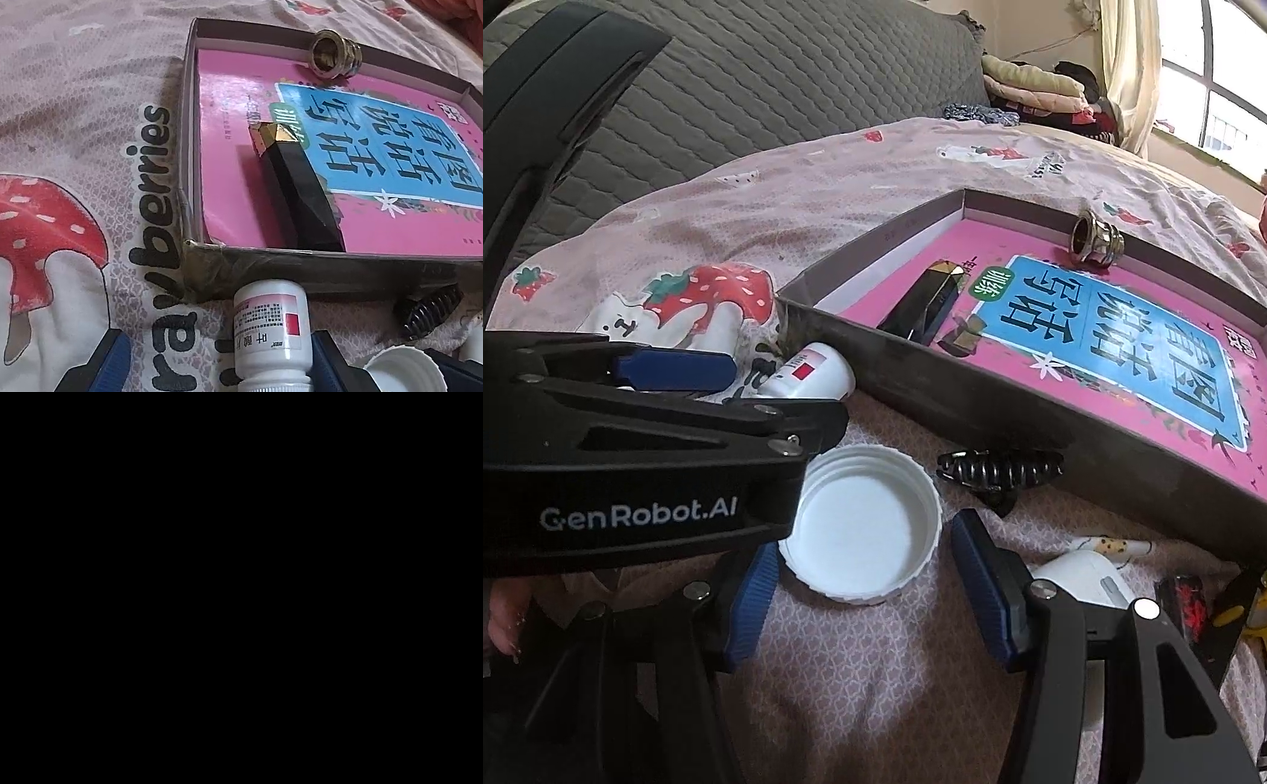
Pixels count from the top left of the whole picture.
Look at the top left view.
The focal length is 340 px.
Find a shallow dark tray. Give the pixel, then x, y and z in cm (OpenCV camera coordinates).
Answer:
[337,266], at (3.4, 2.4, 11.4)

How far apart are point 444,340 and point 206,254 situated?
0.418 feet

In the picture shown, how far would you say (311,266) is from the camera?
0.368ft

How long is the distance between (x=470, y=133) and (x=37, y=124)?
35.9 centimetres

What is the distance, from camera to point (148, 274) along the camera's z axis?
12.4 centimetres

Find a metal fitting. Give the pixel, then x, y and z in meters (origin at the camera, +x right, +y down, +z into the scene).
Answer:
[334,55], at (0.075, -0.116, 0.252)

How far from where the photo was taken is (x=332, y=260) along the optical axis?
0.361 ft

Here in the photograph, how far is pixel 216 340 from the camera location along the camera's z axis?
111 mm

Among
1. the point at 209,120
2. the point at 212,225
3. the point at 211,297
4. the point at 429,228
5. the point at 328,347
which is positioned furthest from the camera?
the point at 209,120

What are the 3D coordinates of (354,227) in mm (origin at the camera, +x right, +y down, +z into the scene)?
(56, 15, 161)

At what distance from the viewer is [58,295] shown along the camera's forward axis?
104mm

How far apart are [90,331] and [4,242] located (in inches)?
2.23

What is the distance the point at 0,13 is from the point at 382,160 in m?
0.439

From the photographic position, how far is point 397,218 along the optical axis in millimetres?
171

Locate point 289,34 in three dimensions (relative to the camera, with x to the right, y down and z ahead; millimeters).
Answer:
(43, -141, 270)

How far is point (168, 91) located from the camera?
0.721 feet

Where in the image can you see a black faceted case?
(298, 195)

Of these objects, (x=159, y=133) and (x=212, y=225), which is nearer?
(x=212, y=225)

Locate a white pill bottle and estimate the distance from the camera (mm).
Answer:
(271, 354), 94 mm

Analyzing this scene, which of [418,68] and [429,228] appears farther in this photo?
[418,68]

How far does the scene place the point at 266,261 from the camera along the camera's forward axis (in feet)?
0.356
